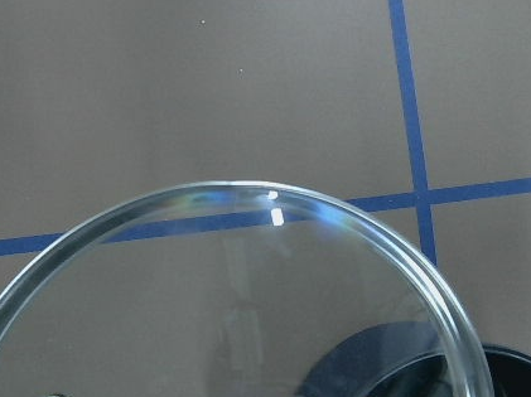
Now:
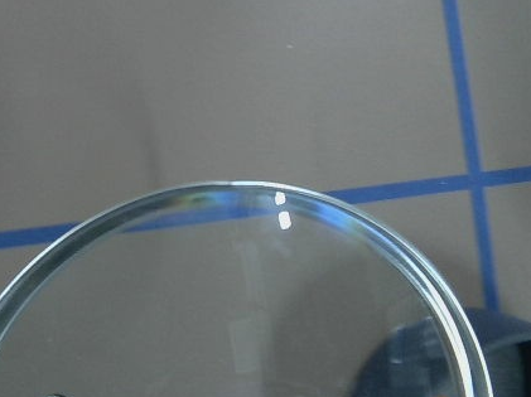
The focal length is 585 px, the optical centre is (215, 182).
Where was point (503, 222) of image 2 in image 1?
[448, 239]
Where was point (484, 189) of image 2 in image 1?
[430, 207]
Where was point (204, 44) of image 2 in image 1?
[159, 67]
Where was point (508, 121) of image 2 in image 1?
[454, 141]
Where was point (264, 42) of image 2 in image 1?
[215, 65]
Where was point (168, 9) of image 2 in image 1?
[124, 34]
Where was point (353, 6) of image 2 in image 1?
[302, 31]
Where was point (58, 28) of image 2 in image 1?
[20, 52]
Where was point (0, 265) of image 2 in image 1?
out of view
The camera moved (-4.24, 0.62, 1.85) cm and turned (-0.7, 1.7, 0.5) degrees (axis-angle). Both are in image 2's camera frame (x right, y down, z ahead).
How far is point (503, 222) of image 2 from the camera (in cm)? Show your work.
Match in image 1: (448, 239)
Lens distortion: small
Without the rotation = (448, 239) rotated by (0.7, -1.7, -0.5) degrees = (428, 229)
Parallax in x = 428 − 503 = -75 px
Pixels from centre = 428 − 215 = 213 px
Depth = (focal length × move right − pixels from centre × move ahead) ÷ parallax = (585 × (-4.24) − 213 × 1.85) ÷ (-75) = (-2480.4 − 394.05) ÷ (-75) = -2874.45 ÷ (-75) = 38.3 cm
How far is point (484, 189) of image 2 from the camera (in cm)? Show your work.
Match in image 1: (430, 207)
Lens distortion: small
Without the rotation = (430, 207) rotated by (0.7, -1.7, -0.5) degrees = (411, 198)
Parallax in x = 411 − 484 = -73 px
Pixels from centre = 411 − 215 = 196 px
Depth = (focal length × move right − pixels from centre × move ahead) ÷ parallax = (585 × (-4.24) − 196 × 1.85) ÷ (-73) = (-2480.4 − 362.6) ÷ (-73) = -2843 ÷ (-73) = 38.9 cm
